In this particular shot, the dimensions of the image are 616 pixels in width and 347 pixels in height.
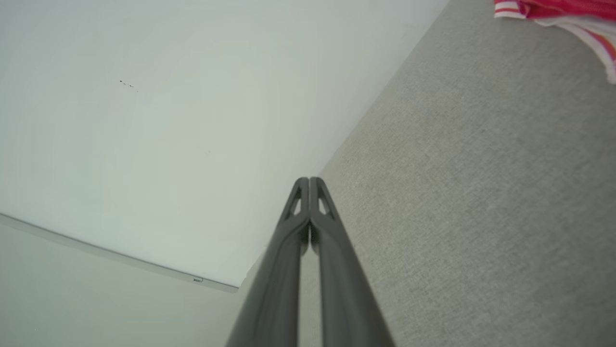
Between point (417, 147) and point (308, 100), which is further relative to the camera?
point (308, 100)

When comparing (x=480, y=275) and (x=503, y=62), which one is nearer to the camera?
(x=480, y=275)

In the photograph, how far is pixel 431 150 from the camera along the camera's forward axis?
229 mm

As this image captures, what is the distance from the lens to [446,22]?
0.31 meters

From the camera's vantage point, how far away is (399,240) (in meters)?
0.22

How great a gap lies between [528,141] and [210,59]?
603mm

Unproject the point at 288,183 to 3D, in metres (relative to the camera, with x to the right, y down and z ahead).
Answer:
(-0.056, 0.042, 0.747)

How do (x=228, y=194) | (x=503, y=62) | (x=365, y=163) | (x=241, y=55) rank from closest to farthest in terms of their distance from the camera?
(x=503, y=62), (x=365, y=163), (x=241, y=55), (x=228, y=194)

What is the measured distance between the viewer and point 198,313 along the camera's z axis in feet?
3.25

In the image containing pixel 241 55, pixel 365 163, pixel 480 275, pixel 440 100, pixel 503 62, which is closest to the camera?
pixel 480 275

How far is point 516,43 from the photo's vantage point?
0.20 metres

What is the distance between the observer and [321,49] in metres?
0.54

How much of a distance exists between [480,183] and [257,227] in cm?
77.6

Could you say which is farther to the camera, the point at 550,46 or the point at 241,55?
the point at 241,55

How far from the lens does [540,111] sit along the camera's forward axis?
157 mm

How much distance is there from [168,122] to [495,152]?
71.0 centimetres

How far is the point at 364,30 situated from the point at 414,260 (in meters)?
0.51

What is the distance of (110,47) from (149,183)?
15.86 inches

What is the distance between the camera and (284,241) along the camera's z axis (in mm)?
71

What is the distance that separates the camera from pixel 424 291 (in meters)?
0.18

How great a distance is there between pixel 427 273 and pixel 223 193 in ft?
2.30

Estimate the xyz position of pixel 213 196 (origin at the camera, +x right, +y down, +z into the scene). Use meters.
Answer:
(-0.308, 0.086, 0.781)

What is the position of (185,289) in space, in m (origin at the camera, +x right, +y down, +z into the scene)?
(-0.540, 0.531, 1.033)
